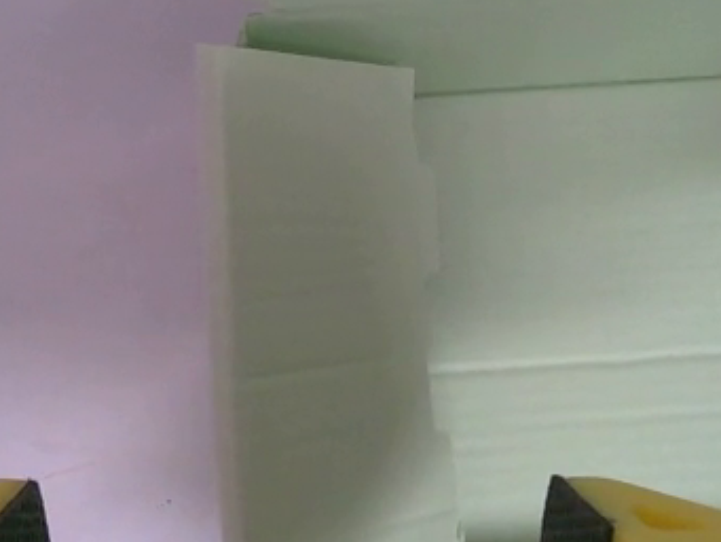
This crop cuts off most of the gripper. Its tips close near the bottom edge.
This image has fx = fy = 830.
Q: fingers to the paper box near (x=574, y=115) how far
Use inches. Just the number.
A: 4.1
